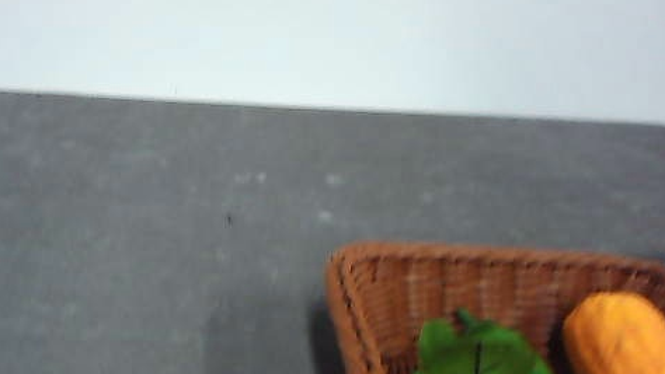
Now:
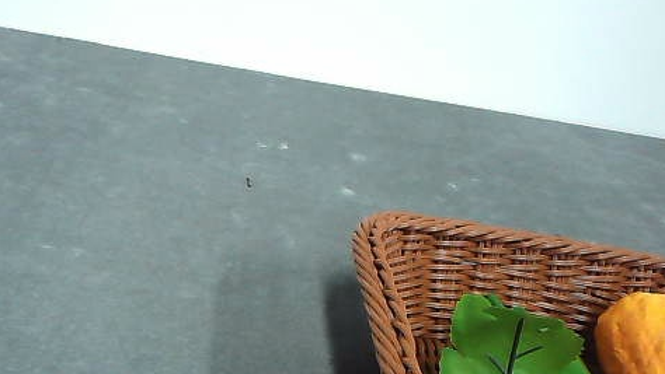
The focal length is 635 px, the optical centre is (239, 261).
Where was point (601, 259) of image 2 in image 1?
[561, 266]
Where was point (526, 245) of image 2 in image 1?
[489, 260]
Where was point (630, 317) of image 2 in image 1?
[592, 319]
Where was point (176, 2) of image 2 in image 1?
[146, 47]
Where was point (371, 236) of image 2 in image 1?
[340, 269]
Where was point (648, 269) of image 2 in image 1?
[607, 270]
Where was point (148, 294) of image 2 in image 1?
[141, 343]
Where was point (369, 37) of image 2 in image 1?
[335, 59]
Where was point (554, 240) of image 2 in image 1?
[515, 252]
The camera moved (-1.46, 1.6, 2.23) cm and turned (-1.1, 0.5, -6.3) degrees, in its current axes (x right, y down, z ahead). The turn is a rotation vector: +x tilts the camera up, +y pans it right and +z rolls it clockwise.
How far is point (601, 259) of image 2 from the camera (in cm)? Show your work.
In image 1: (561, 266)
Lens distortion: small
With the camera's turn undone = (561, 266) rotated by (1.1, -0.5, 6.3) degrees = (552, 289)
Disparity in x = 552 - 601 = -49 px
Pixels from centre = 552 - 239 = 313 px
Depth = (focal length * move right - pixels from centre * move ahead) / disparity = (635 * (-1.46) - 313 * 2.23) / (-49) = (-927.1 - 697.99) / (-49) = -1625.09 / (-49) = 33.2 cm
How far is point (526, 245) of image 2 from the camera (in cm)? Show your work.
In image 1: (489, 260)
Lens distortion: small
With the camera's turn undone = (489, 260) rotated by (1.1, -0.5, 6.3) degrees = (482, 275)
Disparity in x = 482 - 526 = -44 px
Pixels from centre = 482 - 239 = 243 px
Depth = (focal length * move right - pixels from centre * move ahead) / disparity = (635 * (-1.46) - 243 * 2.23) / (-44) = (-927.1 - 541.89) / (-44) = -1468.99 / (-44) = 33.4 cm
